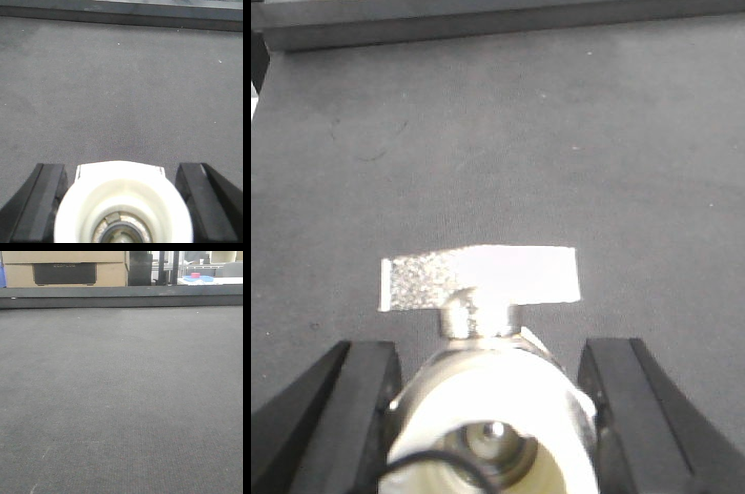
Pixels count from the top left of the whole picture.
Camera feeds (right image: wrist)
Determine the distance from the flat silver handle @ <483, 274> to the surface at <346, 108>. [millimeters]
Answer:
671
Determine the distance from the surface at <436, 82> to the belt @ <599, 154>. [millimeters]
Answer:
276
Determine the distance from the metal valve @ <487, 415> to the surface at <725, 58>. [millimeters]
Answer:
838
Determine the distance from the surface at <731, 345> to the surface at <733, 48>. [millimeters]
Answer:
531
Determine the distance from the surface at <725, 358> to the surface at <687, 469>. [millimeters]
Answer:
446
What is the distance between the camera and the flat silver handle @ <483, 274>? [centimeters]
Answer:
13
